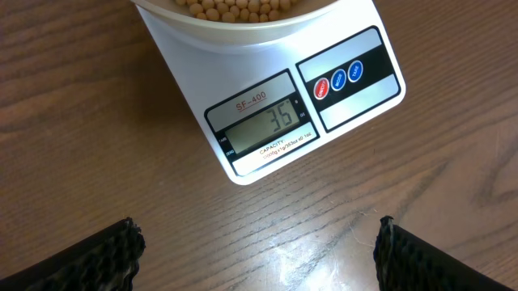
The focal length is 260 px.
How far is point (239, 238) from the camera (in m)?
0.207
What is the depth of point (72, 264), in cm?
6.7
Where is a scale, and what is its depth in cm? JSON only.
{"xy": [279, 96], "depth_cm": 18.9}
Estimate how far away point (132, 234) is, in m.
0.097
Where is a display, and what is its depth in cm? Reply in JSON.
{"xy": [278, 118], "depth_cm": 19.1}
